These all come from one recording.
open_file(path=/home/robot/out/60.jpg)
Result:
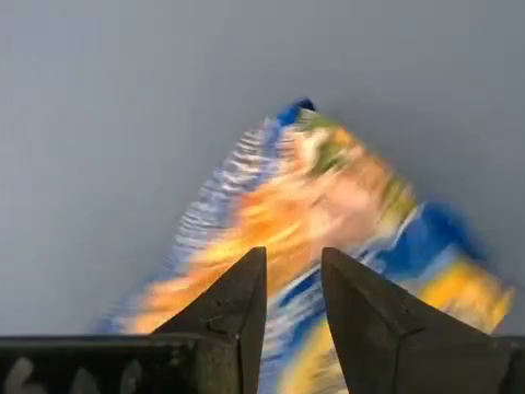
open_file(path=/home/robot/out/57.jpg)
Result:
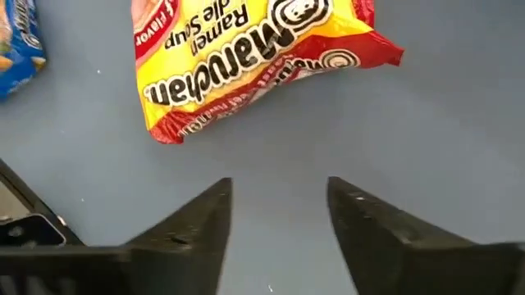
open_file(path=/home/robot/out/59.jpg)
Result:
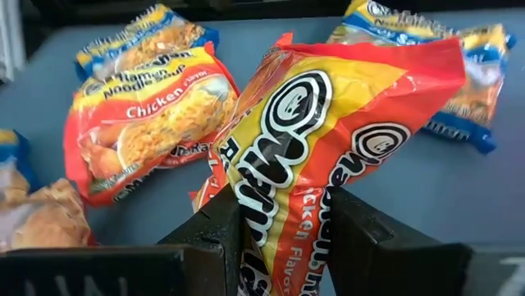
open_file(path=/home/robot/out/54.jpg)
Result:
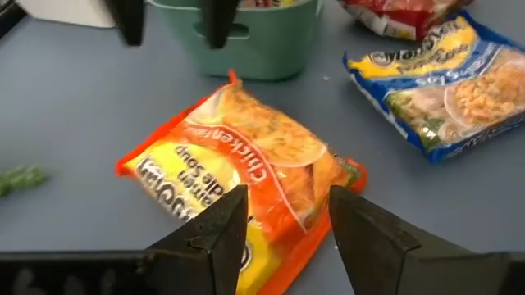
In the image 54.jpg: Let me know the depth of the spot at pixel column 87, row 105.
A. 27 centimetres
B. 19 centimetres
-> A
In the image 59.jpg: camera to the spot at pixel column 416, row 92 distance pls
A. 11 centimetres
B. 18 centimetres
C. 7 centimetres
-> C
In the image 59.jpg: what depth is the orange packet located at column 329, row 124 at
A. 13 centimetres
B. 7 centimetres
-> B
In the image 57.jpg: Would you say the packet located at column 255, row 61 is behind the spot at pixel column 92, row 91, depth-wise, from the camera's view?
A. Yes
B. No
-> B
